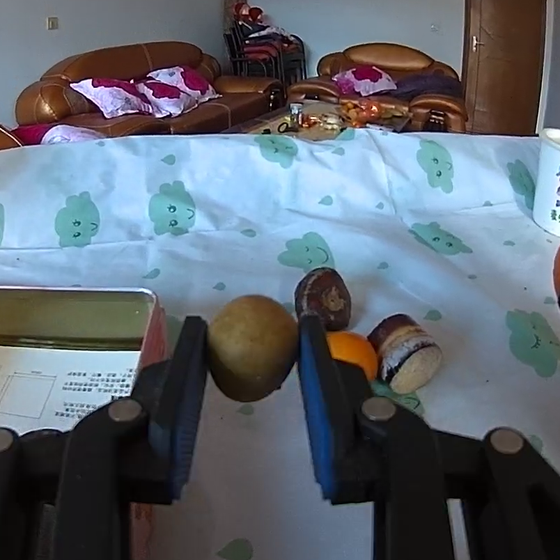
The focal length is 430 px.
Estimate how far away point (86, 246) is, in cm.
35.4
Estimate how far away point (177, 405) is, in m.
0.080
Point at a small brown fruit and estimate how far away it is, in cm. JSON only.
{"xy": [254, 334], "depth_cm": 10.4}
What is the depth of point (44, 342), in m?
0.235
